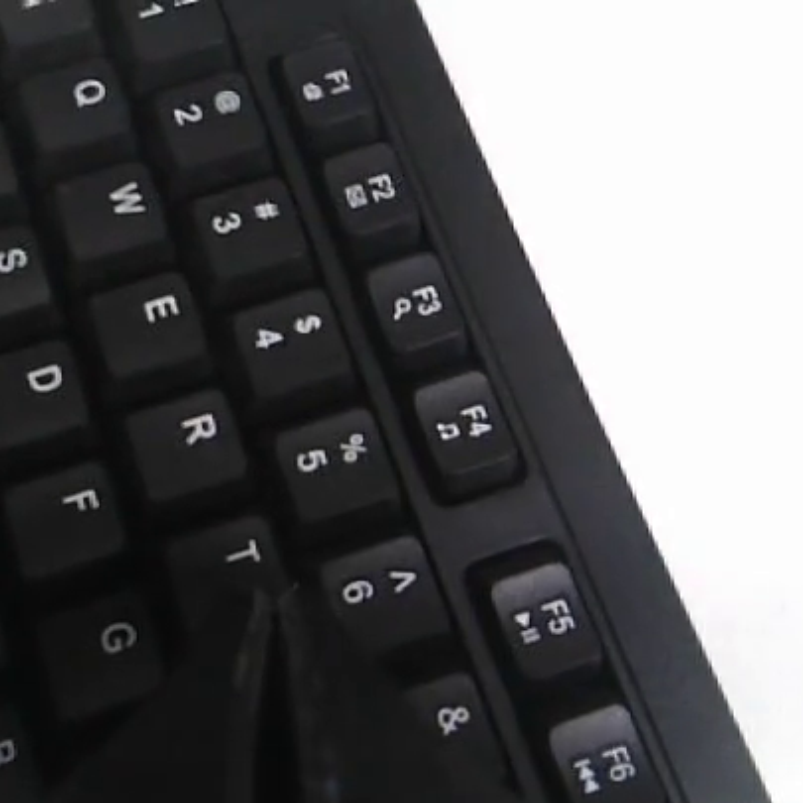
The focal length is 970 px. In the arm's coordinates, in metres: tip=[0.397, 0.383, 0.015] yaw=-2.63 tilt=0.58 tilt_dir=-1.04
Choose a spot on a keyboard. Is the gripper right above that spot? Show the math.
Keyboard: pixel (60, 322)
Spot straight below the gripper: (271, 707)
Error right in the image ~ -0.032 m
Error up in the image ~ 0.055 m
Image right, in the arm's axes = (cos(yaw), sin(yaw)) = (cos(-2.63), sin(-2.63)) = (-0.872, -0.490)
Image up, in the arm's axes = (-sin(yaw), cos(yaw)) = (0.490, -0.872)
Move = error right * image right + error up * image up = -0.032 * (-0.872, -0.490) + 0.055 * (0.490, -0.872) = (0.055, -0.032) m
Goal = tip + move = (0.397, 0.383) + (0.055, -0.032) = (0.452, 0.351) m
Length of the move = sqrt(0.055**2 + (-0.032)**2) = 0.064 m
Lined up (within 0.02 m)? 0.064 >= 0.02, so no
